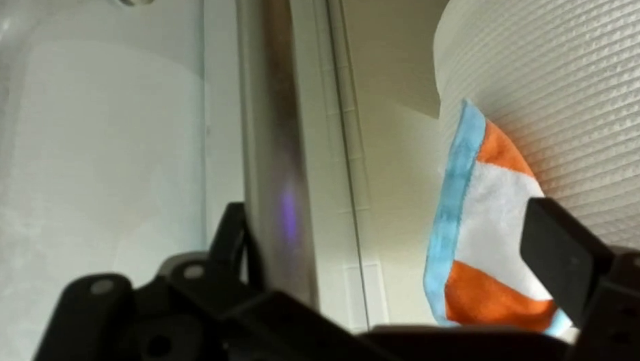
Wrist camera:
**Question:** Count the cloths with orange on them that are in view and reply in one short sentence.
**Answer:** There is one cloth with orange on it.

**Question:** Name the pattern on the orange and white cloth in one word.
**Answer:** Striped

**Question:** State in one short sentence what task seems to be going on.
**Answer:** The gripper seems to be reaching for a small cloth.

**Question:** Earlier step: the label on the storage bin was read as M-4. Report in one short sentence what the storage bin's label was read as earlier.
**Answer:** The storage bin's label was read as M-4.

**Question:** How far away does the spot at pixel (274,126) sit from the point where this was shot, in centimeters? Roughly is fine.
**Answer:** 15 cm

